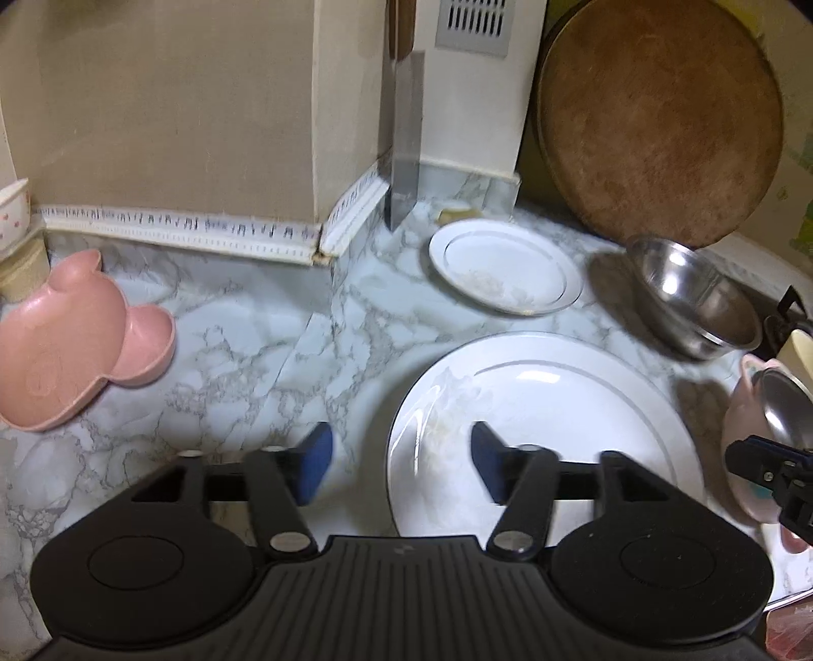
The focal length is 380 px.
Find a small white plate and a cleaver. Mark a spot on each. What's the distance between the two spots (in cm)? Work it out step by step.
Small white plate: pixel (503, 267), depth ≈ 36.2 cm
Cleaver: pixel (407, 138), depth ≈ 35.4 cm
Gap in the image plane ≈ 16.6 cm
Depth gap = 36.2 − 35.4 = 0.8 cm
Total distance = √(gap in the image plane² + depth gap²) = √(16.6² + 0.8²) = 16.6 cm
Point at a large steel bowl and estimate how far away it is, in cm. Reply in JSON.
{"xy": [696, 295], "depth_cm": 35.1}
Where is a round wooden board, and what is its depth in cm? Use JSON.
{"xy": [661, 117], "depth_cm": 30.3}
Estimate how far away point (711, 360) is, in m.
0.309
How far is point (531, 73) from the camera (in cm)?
32.4
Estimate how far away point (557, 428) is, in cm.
21.8
